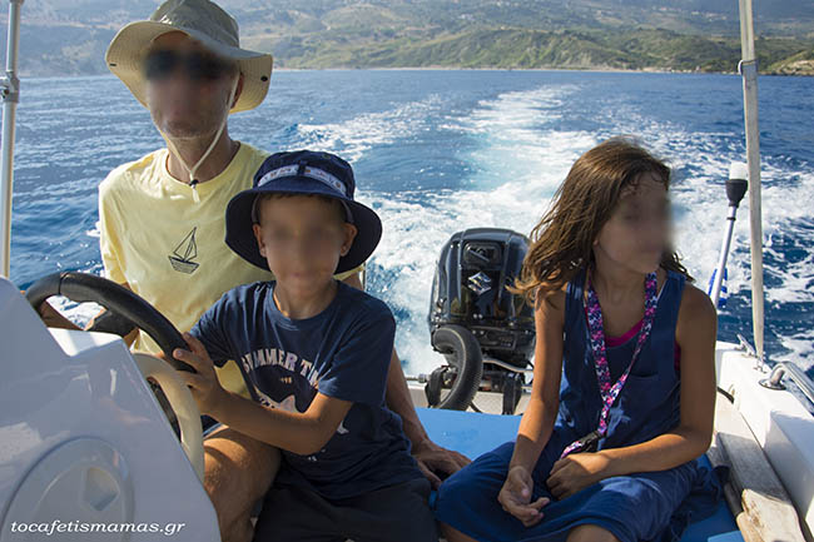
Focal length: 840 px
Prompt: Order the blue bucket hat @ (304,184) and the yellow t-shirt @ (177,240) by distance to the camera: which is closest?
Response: The blue bucket hat sits closer.

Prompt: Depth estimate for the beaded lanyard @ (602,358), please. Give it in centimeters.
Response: 143.4 centimeters from the camera.

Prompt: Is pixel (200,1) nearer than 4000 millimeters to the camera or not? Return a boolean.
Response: true

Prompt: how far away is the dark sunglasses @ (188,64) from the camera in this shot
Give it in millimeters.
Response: Roughly 1582 millimeters from the viewpoint.

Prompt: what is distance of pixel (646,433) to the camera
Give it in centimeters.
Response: Somewhere near 142.7 centimeters.

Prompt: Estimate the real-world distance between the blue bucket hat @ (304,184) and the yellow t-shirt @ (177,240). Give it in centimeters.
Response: ~39.2 centimeters

